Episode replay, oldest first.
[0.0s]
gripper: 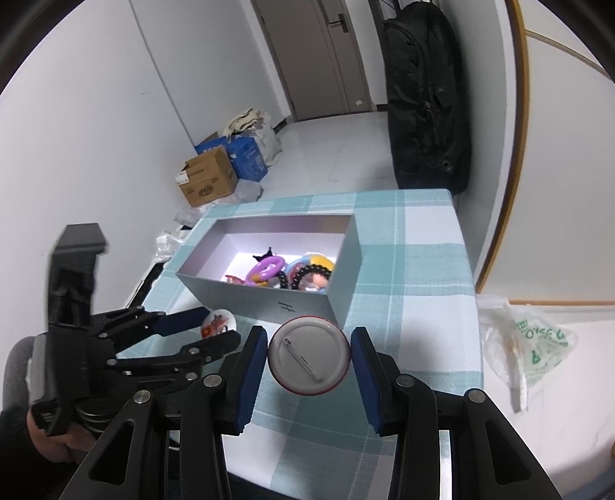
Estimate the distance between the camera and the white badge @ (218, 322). around 25.3 centimeters
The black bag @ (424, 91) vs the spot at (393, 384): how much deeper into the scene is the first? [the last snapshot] around 25.3 centimeters
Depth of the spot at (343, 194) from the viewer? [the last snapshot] around 38.4 centimeters
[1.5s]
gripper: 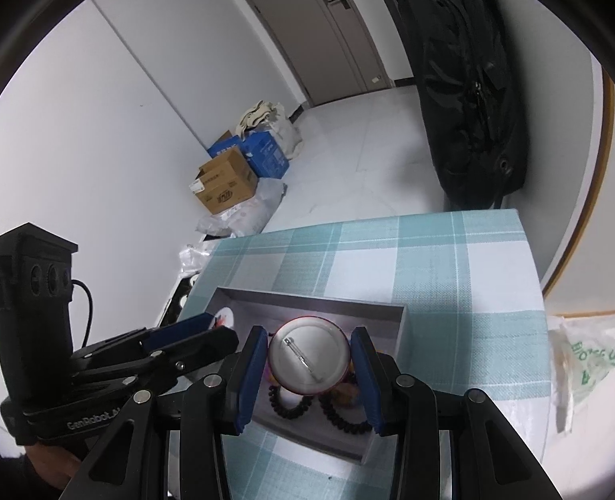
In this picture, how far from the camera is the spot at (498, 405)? around 10.9 centimeters
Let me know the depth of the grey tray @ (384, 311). around 15.1 centimeters
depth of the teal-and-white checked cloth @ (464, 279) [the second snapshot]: around 18.7 centimeters
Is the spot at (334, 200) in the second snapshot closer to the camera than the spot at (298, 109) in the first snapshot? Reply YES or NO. YES
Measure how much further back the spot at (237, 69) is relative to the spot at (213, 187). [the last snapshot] around 36.3 centimeters
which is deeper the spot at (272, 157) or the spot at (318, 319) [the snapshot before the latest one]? the spot at (272, 157)
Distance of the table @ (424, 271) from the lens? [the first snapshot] around 23.5 centimeters
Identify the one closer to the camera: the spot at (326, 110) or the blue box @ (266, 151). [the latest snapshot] the blue box @ (266, 151)
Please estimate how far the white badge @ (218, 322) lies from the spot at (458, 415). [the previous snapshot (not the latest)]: around 24.9 centimeters
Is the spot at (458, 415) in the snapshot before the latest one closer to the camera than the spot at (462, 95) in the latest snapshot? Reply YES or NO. YES
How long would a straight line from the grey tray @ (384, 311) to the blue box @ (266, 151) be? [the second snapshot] around 130.7 centimeters
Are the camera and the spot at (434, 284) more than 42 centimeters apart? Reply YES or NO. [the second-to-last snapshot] NO
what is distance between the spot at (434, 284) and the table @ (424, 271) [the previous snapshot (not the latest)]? around 1.9 centimeters
